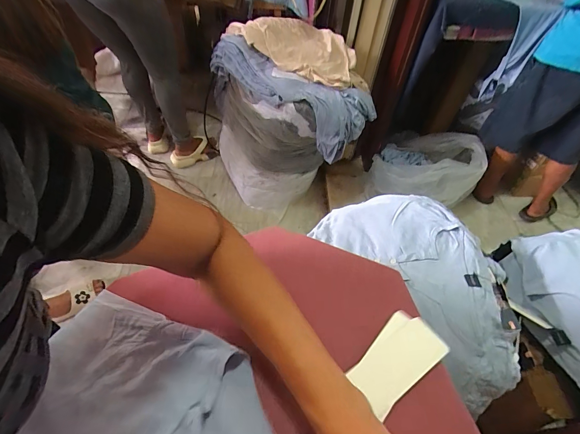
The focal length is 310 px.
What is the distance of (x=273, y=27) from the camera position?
47.30 inches

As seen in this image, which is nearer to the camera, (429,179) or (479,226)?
(429,179)

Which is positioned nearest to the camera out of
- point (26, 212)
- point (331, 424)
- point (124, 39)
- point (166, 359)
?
point (26, 212)

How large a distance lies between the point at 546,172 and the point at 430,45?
0.787m

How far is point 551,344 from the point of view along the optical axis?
2.054 ft

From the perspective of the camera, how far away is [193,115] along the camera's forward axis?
190.7cm

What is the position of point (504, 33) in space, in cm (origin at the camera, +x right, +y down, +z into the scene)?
(81.8, -70.2, 120.1)

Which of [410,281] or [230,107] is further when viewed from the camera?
[230,107]

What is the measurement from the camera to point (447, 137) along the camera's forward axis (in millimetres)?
1571

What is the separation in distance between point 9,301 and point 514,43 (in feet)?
5.420

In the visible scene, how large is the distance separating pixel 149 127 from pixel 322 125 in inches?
38.36

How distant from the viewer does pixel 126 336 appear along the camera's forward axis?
35.0 cm

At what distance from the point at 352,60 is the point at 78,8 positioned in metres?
1.011

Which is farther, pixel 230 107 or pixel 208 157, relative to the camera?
pixel 208 157

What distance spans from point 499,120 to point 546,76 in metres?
0.261

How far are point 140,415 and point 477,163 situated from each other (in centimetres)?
150.5

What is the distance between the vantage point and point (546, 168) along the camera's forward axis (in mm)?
1440

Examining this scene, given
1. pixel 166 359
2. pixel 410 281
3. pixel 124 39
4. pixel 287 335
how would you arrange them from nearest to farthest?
pixel 287 335
pixel 166 359
pixel 410 281
pixel 124 39

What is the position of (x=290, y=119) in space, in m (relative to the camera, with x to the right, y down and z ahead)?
(0.003, -0.363, 1.167)

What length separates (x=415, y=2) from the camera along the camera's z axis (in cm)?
117.9

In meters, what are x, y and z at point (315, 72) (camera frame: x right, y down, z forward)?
(0.094, -0.528, 1.150)

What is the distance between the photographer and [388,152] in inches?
63.33

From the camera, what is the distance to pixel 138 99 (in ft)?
4.979
